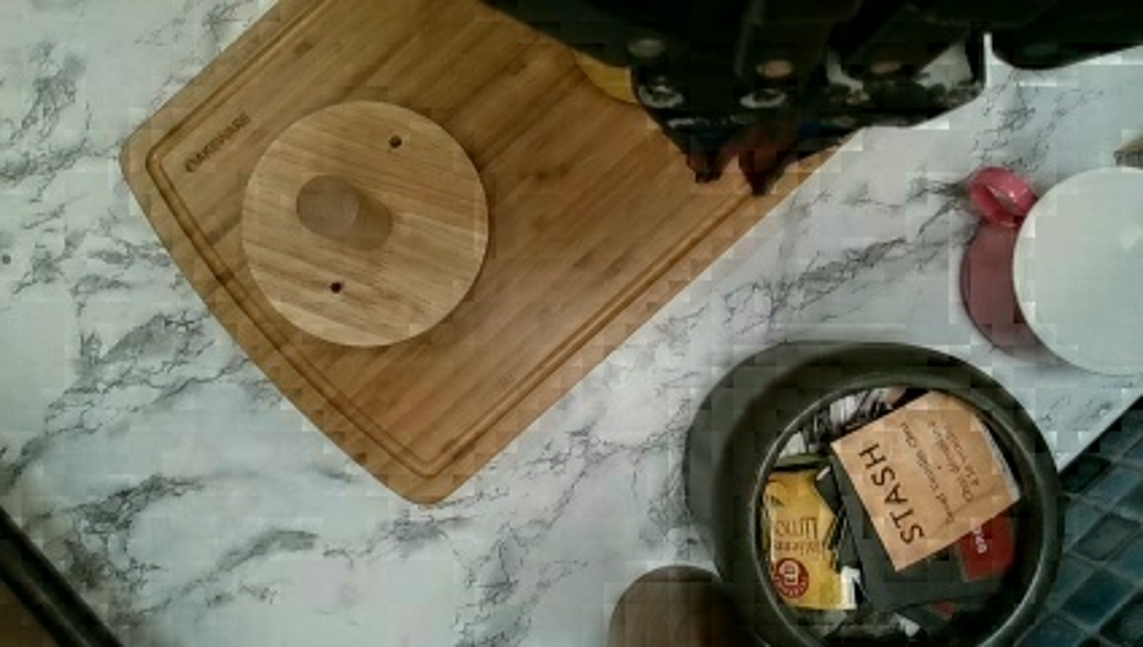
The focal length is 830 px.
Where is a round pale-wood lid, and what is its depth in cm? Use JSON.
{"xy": [365, 225], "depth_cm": 43.5}
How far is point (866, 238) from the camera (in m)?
0.53
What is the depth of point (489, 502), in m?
0.52
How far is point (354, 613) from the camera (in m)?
0.52
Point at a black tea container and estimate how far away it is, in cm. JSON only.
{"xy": [885, 497], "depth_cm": 38.9}
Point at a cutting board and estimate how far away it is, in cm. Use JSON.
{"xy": [567, 230], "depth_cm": 50.8}
